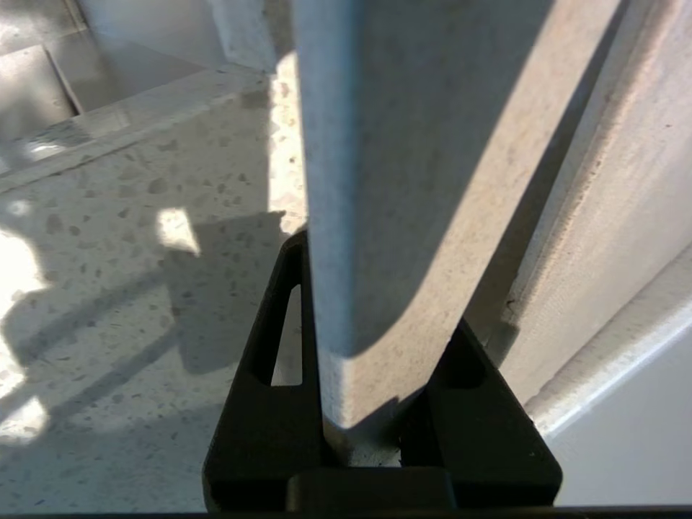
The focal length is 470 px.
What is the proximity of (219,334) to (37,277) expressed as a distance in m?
0.06

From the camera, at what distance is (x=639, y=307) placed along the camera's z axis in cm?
25.7

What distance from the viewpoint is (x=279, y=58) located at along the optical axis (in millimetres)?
125

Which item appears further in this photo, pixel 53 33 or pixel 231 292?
pixel 53 33

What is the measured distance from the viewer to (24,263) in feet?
0.38

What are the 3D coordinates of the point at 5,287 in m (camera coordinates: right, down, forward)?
(-0.091, 0.007, 0.117)

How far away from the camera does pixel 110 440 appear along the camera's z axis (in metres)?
0.15

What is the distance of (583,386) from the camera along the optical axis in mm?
229

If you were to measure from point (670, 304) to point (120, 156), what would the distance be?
271 millimetres

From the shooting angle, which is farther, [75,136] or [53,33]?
[53,33]

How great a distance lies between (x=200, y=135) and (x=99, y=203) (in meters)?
0.03

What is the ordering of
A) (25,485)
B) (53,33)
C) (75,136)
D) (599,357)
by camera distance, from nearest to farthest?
1. (75,136)
2. (25,485)
3. (599,357)
4. (53,33)

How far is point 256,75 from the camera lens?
0.418 feet

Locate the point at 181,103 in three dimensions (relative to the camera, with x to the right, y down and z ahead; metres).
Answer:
(-0.043, -0.041, 0.120)

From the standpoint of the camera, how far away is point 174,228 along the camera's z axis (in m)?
0.13

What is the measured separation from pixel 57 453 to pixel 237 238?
0.09 meters

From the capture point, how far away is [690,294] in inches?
10.27

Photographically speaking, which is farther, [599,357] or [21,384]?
[599,357]

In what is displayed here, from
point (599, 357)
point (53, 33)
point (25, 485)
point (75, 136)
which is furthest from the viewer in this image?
point (53, 33)

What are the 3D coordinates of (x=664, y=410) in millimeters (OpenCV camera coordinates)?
(147, 70, 229)

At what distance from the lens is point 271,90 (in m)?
0.13

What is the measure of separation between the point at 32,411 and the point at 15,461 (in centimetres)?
2.0

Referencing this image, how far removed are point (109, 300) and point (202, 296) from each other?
0.090ft
